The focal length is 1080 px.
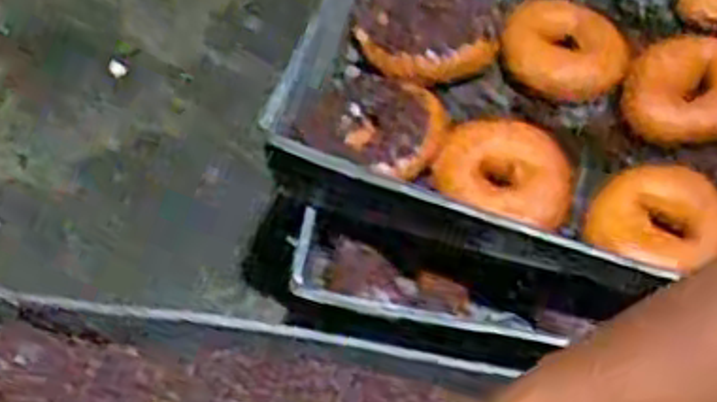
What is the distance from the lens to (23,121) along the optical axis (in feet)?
3.548

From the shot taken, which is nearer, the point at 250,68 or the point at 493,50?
the point at 493,50

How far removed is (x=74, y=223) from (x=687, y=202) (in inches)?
23.40

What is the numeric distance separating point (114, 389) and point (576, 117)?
38.3cm

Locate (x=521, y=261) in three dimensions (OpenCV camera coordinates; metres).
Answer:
(0.107, 0.040, 0.710)

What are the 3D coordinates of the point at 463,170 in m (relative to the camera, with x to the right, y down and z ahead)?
(0.070, -0.020, 0.725)

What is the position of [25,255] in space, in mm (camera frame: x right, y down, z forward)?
(-316, 52, 1038)

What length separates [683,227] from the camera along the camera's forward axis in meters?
0.711

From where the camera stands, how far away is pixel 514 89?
2.645 feet

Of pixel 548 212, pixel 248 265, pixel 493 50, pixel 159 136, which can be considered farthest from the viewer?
pixel 159 136

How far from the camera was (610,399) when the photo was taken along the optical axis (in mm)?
488

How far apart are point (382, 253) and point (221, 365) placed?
0.138 meters

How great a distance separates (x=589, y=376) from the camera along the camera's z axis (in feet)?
1.641

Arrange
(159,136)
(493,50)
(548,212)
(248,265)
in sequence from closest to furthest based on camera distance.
(548,212) < (493,50) < (248,265) < (159,136)

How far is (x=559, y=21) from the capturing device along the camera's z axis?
2.662ft

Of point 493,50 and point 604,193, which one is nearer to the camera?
point 604,193

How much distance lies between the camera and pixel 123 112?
110.6cm

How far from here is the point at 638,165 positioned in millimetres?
741

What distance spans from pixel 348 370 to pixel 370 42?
0.249 metres

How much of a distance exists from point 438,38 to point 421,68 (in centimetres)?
2.5

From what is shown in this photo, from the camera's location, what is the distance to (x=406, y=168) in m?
0.730

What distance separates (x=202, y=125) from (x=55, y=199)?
15.9 cm

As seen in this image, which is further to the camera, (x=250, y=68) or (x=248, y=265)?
(x=250, y=68)
